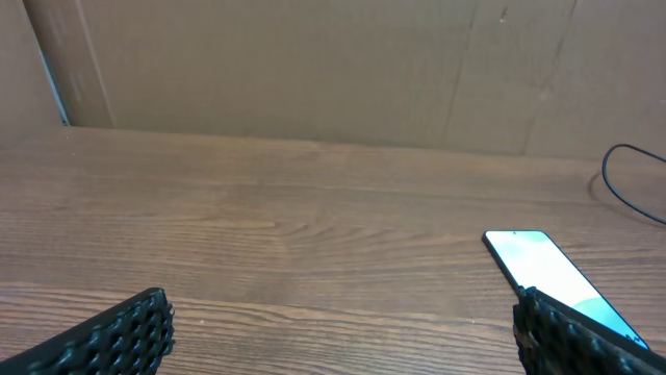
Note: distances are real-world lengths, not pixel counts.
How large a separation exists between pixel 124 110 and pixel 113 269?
1.406 ft

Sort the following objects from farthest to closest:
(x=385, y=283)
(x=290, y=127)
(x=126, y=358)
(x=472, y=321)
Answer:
1. (x=290, y=127)
2. (x=385, y=283)
3. (x=472, y=321)
4. (x=126, y=358)

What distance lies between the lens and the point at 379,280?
0.33 m

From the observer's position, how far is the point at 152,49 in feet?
1.90

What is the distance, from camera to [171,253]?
35.1cm

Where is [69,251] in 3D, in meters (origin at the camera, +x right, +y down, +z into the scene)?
(-0.274, 0.066, 0.347)

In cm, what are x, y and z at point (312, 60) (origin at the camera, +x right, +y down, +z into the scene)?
(-3.5, -21.2, 56.4)

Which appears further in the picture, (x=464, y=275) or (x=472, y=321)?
(x=464, y=275)

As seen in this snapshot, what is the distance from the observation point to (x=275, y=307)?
29.7 cm

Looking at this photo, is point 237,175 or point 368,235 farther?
point 237,175

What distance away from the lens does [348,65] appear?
0.56 metres

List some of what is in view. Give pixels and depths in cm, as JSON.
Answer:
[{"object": "brown cardboard wall", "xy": [313, 73], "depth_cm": 57.4}]

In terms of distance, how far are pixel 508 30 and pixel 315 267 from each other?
1.527ft

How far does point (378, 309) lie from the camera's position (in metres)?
0.30

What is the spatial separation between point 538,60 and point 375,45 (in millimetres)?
262

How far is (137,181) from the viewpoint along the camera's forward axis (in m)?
0.47

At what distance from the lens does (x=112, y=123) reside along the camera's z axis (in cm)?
65.7

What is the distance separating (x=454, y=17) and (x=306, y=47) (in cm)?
23.5
